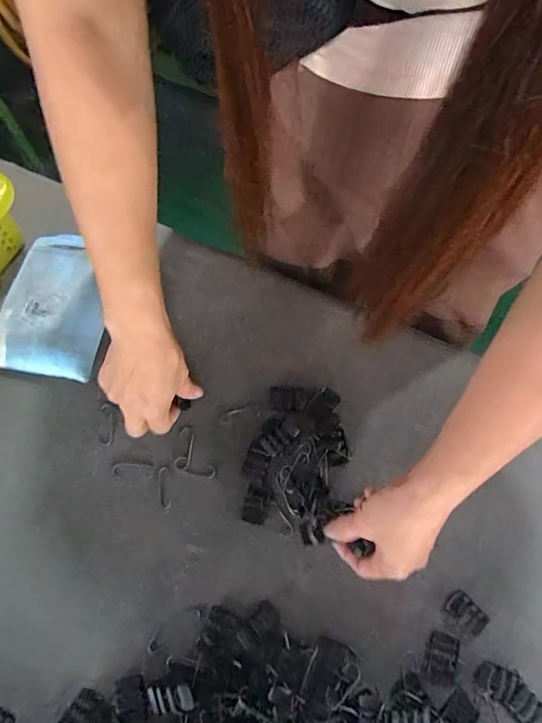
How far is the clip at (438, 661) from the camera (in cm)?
39.3
